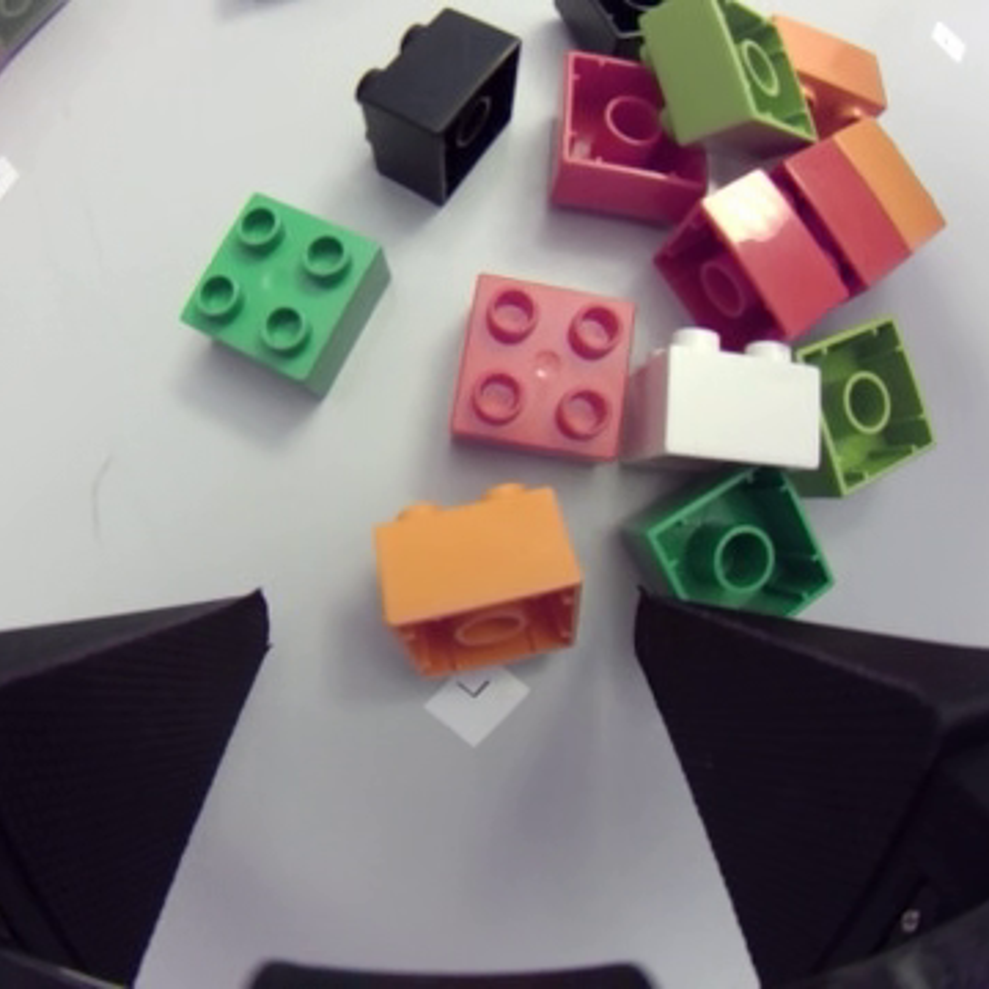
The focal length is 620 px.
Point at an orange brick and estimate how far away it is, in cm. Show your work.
Position in the image: (479, 567)
Edges: (383, 602), (573, 557)
Apparent size = sqrt((573 - 383)^2 + (602 - 557)^2) = 195 px
Physical size: about 3.1 cm
Depth = focal length * physical size / apparent size = 620 * 3.1 / 195 = 9.9 cm
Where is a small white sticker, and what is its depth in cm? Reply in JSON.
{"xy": [479, 699], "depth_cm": 12.8}
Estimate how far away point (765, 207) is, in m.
0.104
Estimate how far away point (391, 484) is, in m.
0.132
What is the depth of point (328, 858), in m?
0.125
